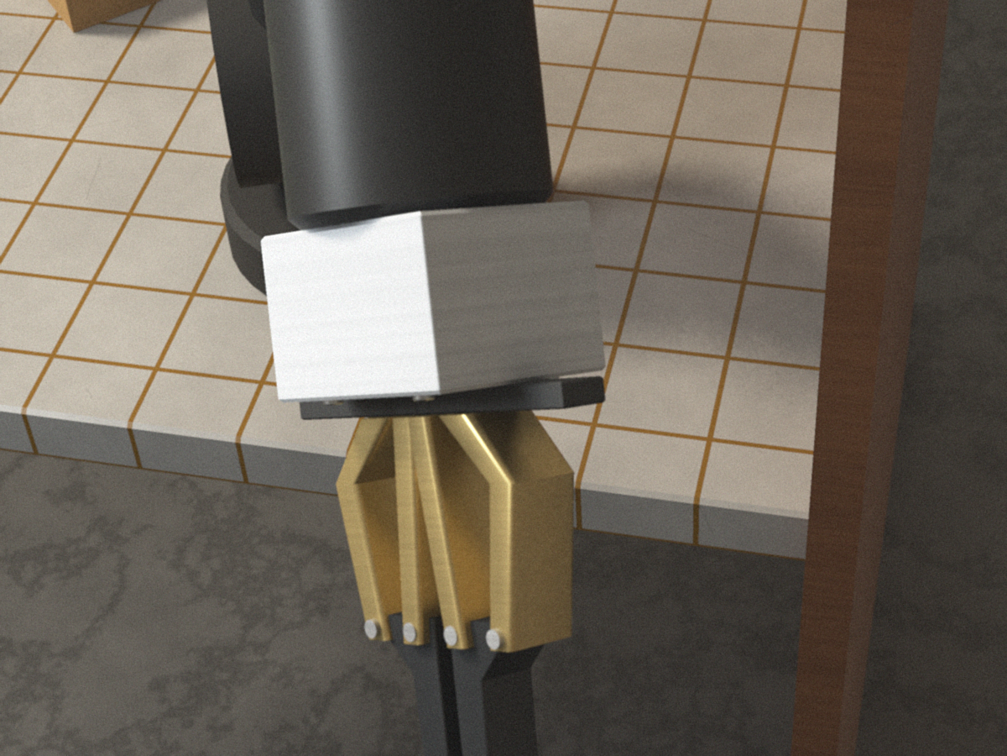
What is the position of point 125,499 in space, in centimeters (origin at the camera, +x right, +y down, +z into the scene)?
(-37.8, 12.1, 203.7)

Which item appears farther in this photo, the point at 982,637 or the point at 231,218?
the point at 982,637

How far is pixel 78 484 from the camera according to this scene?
205.5 cm

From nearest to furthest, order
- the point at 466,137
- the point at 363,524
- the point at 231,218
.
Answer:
1. the point at 466,137
2. the point at 363,524
3. the point at 231,218

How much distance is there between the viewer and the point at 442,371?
0.44m

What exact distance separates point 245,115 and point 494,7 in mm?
388

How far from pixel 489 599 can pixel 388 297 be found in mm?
77

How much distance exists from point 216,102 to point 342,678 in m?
0.94

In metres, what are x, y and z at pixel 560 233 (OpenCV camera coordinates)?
(0.013, -0.033, 0.468)

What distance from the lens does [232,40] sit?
2.696 ft

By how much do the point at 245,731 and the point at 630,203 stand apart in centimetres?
101.3

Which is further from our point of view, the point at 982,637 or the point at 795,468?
the point at 982,637

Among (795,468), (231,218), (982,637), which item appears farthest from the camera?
(982,637)

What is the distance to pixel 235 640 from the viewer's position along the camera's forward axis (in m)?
1.90

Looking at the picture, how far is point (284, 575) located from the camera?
1955 millimetres

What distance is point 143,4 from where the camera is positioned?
107.8cm

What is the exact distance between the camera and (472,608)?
472 mm

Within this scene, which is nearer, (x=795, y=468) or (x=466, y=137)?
(x=466, y=137)

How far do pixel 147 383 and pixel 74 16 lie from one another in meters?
0.27

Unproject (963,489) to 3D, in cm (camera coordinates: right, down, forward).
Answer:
(44.8, 10.8, 198.4)

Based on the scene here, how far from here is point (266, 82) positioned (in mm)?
824

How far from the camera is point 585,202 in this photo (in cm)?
47.4

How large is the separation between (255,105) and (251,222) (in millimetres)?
80
